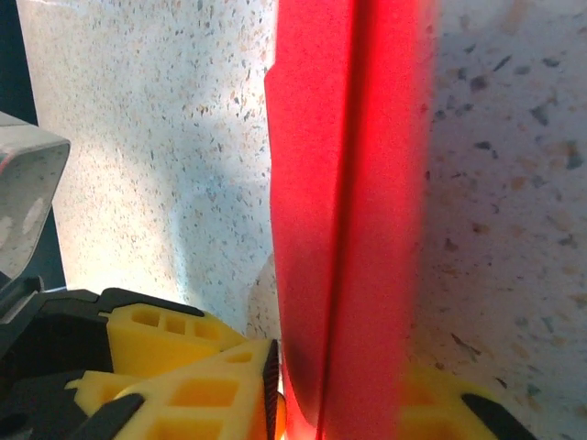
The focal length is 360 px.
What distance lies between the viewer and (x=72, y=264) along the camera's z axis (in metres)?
0.451

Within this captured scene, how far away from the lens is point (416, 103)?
7.7 cm

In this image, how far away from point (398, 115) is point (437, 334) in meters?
0.050

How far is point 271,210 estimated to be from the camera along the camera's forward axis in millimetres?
110

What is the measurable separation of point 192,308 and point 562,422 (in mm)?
122

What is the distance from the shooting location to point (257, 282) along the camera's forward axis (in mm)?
137

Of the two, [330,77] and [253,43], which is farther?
[253,43]

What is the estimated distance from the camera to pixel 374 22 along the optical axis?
0.233 feet

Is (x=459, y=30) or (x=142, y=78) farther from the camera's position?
(x=142, y=78)

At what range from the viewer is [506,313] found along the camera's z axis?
7.1 cm

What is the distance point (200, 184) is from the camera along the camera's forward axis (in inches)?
6.22

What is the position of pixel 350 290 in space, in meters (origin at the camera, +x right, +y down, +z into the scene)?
(0.012, 0.015, 0.079)

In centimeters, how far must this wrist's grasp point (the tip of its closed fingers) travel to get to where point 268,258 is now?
4.3

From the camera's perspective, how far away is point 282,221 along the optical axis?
0.333ft

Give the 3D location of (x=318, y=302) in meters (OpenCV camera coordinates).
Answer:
(0.006, 0.019, 0.088)

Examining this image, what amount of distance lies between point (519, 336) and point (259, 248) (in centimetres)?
8.6

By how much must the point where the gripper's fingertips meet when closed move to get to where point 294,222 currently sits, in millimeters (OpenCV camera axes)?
(-1, -35, 2)

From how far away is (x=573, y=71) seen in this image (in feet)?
0.187

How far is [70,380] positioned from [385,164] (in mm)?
95

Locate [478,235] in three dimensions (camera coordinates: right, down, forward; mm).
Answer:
(37, 2, 72)

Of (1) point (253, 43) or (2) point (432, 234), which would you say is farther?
(1) point (253, 43)

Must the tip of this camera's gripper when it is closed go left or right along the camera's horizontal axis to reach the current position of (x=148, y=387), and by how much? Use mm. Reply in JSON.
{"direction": "left", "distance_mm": 28}

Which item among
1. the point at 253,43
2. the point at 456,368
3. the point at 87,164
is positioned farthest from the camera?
the point at 87,164

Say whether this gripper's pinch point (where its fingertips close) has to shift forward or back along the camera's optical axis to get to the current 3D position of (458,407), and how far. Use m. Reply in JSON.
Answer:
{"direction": "back", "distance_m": 0.035}

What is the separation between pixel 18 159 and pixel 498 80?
0.344 feet

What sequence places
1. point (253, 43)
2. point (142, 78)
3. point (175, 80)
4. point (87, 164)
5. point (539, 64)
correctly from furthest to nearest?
point (87, 164)
point (142, 78)
point (175, 80)
point (253, 43)
point (539, 64)

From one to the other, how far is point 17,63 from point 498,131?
586 millimetres
